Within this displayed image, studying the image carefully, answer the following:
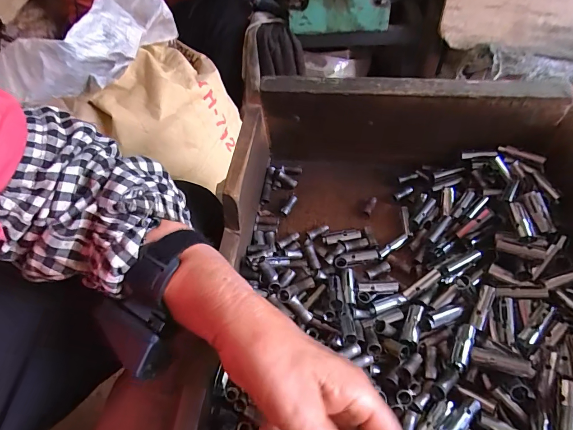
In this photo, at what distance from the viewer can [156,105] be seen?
557mm

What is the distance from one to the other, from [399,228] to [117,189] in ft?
0.89

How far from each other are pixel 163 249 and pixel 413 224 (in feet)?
0.81

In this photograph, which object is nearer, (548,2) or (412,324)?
(412,324)

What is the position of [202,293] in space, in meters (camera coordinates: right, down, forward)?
(-0.053, 0.050, 0.231)

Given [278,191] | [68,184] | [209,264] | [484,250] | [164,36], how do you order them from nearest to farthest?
[209,264] < [68,184] < [484,250] < [278,191] < [164,36]

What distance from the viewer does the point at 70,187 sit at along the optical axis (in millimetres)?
281

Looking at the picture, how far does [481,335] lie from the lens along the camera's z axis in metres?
0.29

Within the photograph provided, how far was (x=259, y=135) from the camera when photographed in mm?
397

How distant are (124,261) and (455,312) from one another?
26.6 cm

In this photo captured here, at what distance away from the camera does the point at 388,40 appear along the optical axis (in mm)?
781

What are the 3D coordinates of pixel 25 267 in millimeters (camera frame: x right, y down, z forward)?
(-201, 41, 282)

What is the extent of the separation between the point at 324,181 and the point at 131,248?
24.5 cm

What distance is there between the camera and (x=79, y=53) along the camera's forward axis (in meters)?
0.47

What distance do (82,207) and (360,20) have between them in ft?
2.26

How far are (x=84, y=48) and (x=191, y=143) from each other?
0.20 meters

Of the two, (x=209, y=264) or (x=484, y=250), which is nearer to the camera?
(x=209, y=264)

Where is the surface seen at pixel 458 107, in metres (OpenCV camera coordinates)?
(0.169, -0.106, 0.352)

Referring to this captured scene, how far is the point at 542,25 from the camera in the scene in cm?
66.3

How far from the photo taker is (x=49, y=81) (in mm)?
493

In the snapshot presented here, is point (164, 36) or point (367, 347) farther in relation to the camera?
point (164, 36)

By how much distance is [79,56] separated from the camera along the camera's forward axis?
0.48 meters

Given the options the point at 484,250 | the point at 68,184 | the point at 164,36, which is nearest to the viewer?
the point at 68,184
